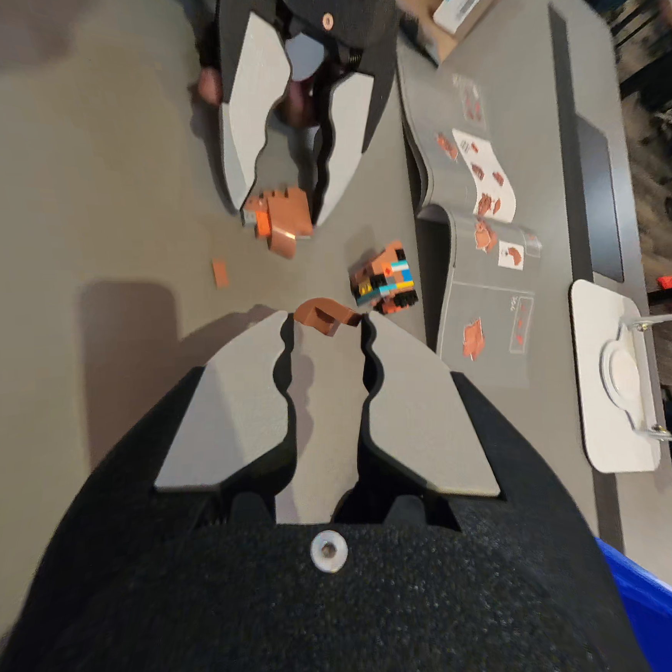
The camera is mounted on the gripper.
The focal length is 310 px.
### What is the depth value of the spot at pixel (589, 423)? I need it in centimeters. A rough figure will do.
35

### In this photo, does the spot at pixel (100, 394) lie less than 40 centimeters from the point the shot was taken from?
Yes.

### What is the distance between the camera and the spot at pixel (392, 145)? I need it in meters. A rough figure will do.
0.29

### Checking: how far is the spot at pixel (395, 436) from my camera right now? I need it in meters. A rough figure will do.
0.07

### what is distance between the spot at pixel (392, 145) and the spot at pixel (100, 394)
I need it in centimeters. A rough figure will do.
31

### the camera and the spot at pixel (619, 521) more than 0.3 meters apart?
Yes.

